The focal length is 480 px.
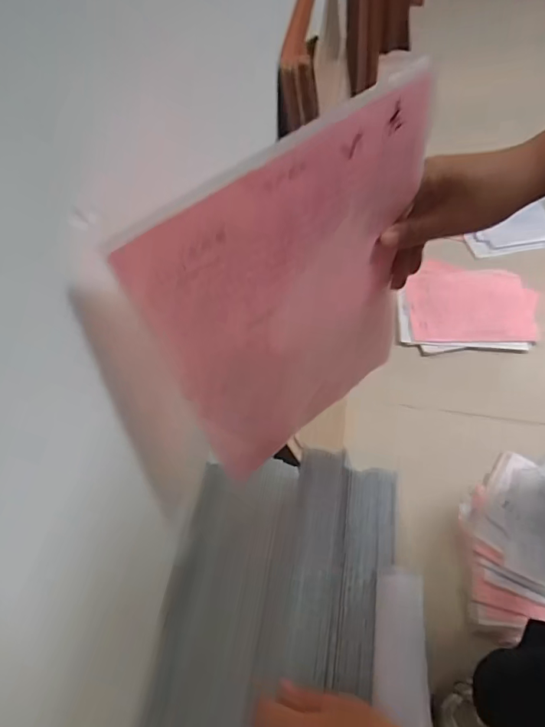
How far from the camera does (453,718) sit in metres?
0.716

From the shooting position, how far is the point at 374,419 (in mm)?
1067

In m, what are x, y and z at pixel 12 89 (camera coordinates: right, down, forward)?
(-0.541, -0.570, 1.003)

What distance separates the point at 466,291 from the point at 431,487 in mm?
500

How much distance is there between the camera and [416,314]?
1.204m

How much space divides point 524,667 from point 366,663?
34.9 centimetres

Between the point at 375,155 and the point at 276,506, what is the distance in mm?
384

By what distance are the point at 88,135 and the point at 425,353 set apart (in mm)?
894

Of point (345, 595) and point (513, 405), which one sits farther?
point (513, 405)

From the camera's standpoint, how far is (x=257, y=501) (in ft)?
1.754

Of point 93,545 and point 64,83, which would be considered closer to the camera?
point 93,545

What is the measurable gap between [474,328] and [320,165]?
1.097 metres

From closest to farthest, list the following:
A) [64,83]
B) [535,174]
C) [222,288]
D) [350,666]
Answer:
[222,288] → [535,174] → [350,666] → [64,83]

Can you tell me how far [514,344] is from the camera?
1.154 metres

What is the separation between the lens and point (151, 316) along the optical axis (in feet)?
0.826

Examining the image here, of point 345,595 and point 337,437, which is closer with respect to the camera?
point 345,595

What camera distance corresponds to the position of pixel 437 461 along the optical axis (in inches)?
41.54

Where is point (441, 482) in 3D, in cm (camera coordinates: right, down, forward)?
(36.4, 25.6, 103.8)

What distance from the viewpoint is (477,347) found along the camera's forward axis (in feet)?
3.814

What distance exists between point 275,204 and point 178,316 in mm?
80

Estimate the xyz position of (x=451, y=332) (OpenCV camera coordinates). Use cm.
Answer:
(45.9, -7.9, 123.3)

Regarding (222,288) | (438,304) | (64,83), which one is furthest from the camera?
(438,304)

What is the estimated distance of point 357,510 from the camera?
1.576ft
